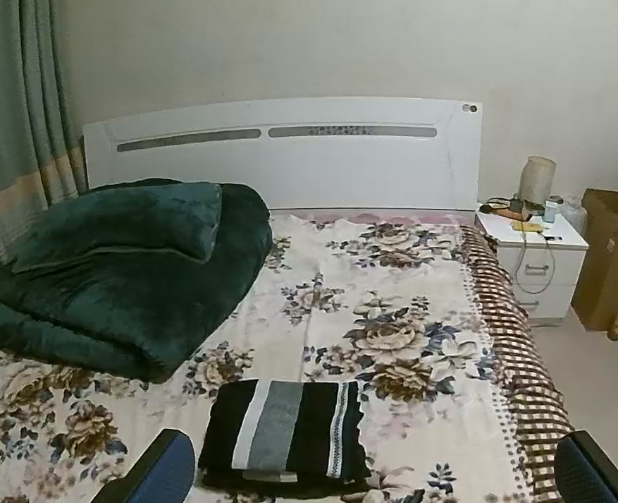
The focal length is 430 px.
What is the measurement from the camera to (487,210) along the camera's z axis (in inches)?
71.27

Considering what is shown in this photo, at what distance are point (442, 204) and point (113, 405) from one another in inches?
58.76

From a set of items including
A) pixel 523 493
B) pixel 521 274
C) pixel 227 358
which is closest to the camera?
pixel 523 493

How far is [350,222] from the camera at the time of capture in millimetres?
1706

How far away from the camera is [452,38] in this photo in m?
1.56

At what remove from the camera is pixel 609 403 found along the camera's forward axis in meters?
1.34

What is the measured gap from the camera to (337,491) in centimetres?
70.5

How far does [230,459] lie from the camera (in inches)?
27.18

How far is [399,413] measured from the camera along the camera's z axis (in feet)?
2.81

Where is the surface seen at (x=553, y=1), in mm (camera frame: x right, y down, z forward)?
(973, -1121, 1406)

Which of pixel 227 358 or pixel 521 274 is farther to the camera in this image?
pixel 521 274

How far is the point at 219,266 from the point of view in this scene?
1276 millimetres

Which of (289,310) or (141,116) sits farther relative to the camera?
(141,116)

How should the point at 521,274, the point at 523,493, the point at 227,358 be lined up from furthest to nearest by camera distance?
the point at 521,274 → the point at 227,358 → the point at 523,493

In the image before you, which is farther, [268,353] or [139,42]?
[139,42]

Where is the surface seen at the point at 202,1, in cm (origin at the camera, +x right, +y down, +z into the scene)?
(-48.0, -106.2, 157.4)

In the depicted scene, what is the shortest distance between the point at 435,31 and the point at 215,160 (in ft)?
3.50

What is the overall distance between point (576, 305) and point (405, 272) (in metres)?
1.12

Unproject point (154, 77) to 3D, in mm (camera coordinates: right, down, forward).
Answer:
(-702, -783, 1737)

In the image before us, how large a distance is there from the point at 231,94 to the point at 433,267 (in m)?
1.11

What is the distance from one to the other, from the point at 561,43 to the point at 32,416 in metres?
2.28

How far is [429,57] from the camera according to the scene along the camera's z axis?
160.9 cm

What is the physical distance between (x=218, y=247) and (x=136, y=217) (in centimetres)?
27.7
